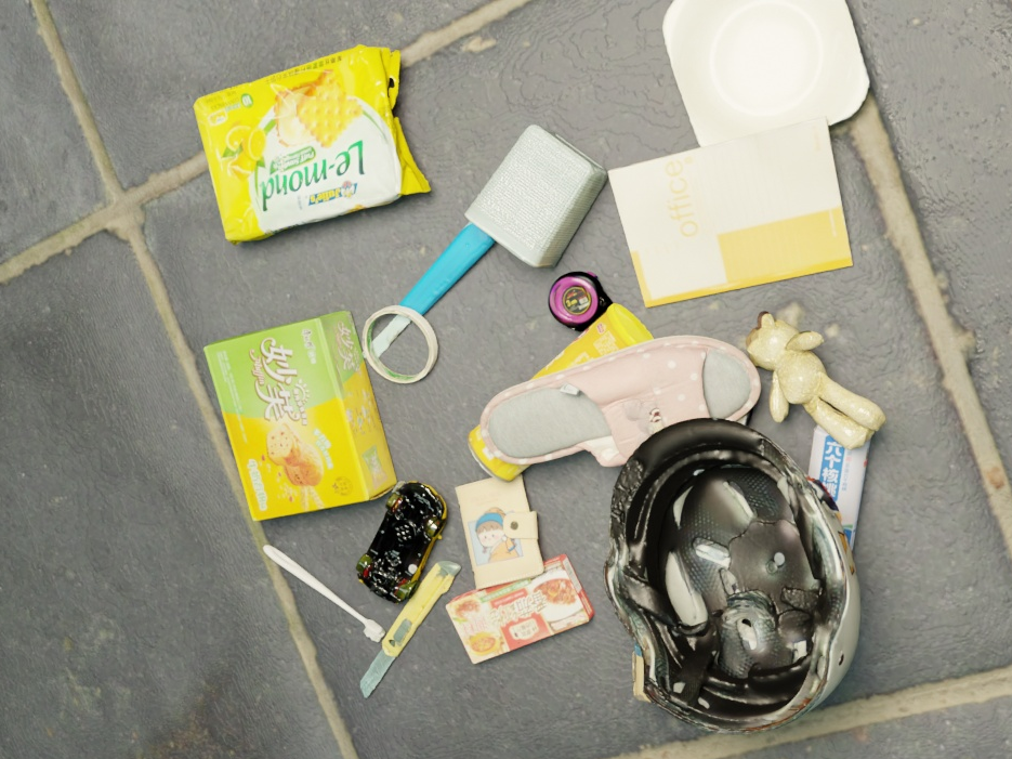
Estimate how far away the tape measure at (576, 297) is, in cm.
100.9
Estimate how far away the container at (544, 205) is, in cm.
97.8
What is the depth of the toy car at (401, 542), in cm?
111.4
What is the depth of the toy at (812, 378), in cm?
92.3
